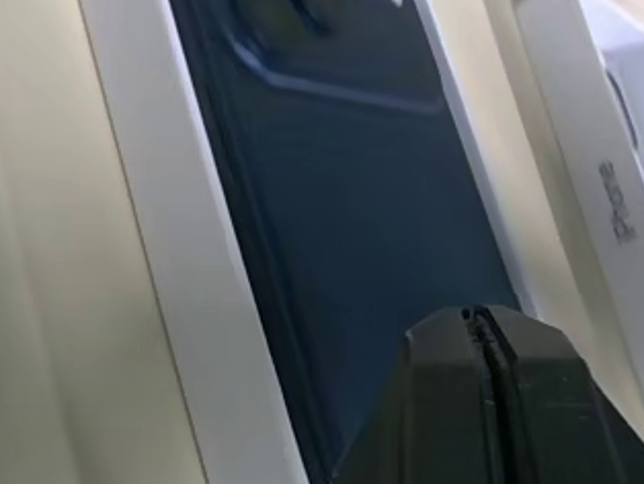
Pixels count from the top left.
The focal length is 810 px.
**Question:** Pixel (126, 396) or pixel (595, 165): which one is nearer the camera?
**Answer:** Pixel (126, 396)

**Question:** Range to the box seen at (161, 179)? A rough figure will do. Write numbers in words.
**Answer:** One hundred fifty-one millimetres

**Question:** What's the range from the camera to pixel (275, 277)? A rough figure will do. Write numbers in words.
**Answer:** One hundred forty-four millimetres

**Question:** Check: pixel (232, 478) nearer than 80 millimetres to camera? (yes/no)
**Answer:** No

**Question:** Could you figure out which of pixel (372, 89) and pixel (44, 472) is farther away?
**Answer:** Pixel (372, 89)

